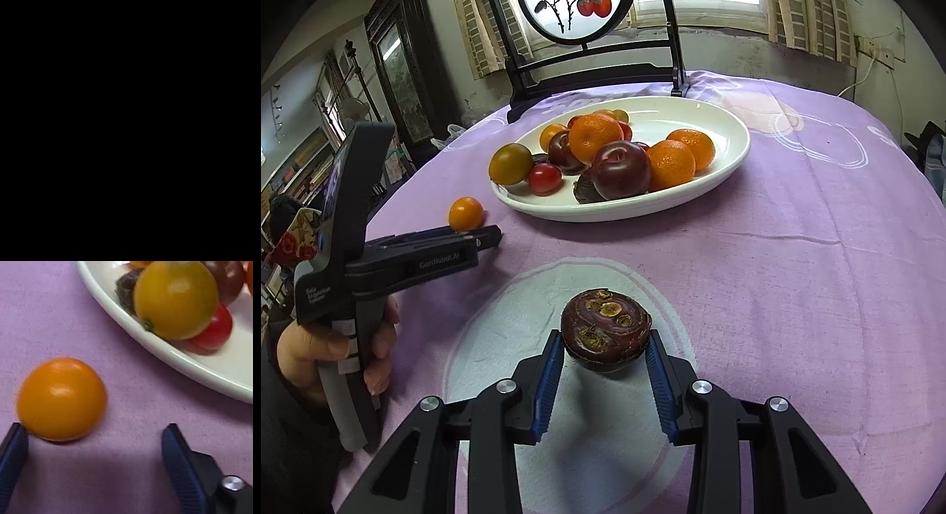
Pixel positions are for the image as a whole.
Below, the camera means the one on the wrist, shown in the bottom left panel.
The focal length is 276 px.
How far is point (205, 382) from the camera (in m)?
0.111
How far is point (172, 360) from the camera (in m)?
0.112
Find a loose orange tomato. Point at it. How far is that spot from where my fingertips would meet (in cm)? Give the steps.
Where the fingertips would meet: pixel (93, 433), depth: about 13.1 cm
Loose orange tomato: pixel (61, 398), depth: about 10.3 cm
Forward = object depth - fingertip depth = 10.3 - 13.1 = -2.8 cm
Right of the fingertips: about -1.2 cm
Down from the fingertips: about -2.1 cm
Straight-line distance = sqrt(forward^2 + right^2 + down^2) = sqrt((-2.8)^2 + (-1.2)^2 + (-2.1)^2) = 3.7 cm
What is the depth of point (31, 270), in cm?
19.5
